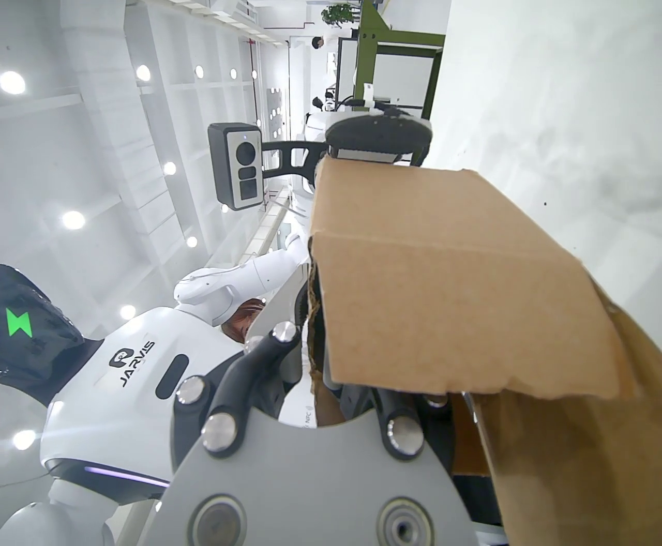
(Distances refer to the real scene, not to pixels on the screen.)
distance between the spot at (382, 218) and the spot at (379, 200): 0.012 m.
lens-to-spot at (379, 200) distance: 0.081 m.
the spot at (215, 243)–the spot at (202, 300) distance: 5.317 m.
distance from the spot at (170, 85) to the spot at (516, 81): 5.258 m.
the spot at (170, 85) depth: 3.790 m.
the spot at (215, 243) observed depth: 5.370 m.
